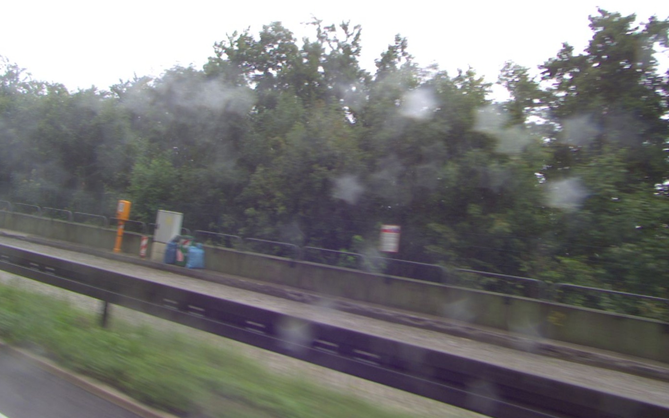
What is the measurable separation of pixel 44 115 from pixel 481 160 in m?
24.5

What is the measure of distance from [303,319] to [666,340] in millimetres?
6598

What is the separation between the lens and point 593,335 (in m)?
9.11

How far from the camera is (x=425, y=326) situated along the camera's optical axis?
9979 mm

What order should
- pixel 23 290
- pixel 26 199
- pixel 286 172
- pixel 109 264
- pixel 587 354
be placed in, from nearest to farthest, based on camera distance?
pixel 23 290, pixel 587 354, pixel 109 264, pixel 286 172, pixel 26 199

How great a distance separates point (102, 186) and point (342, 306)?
62.5ft

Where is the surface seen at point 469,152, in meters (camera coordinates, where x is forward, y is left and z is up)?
(15.17, -4.27, 1.70)

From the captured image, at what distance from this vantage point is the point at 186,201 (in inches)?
875

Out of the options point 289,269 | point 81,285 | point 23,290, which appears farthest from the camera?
point 289,269

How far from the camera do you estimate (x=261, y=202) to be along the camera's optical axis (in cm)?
2039

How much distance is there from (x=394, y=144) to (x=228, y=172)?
7737 millimetres

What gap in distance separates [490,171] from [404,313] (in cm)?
638

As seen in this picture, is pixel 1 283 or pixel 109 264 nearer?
pixel 1 283

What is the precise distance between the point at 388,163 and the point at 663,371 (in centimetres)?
1019

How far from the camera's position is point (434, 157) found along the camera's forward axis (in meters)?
16.0

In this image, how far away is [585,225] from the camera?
15.9m

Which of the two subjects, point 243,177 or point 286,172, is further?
point 243,177

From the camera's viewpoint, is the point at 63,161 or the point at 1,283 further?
the point at 63,161

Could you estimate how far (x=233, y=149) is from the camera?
74.2 feet

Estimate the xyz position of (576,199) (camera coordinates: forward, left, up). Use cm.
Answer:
(1751, -885, 32)

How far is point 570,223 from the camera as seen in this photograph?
16.1 meters

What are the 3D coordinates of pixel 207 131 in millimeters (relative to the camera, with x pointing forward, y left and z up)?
(23707, 6323, 3701)

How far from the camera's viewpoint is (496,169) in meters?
14.7
